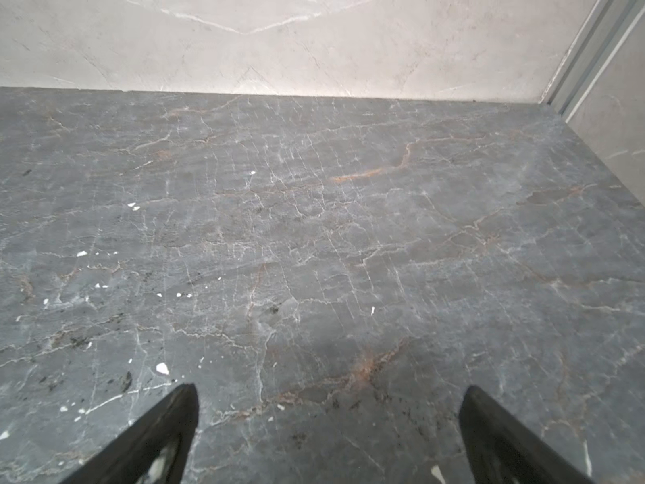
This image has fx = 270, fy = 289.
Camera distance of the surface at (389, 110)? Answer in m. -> ~0.352m
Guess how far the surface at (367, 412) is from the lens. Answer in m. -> ~0.151m
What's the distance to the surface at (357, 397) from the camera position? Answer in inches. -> ~6.1in
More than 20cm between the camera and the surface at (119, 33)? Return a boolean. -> true
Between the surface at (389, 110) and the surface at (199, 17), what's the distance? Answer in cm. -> ~26.1cm
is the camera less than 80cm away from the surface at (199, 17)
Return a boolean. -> true
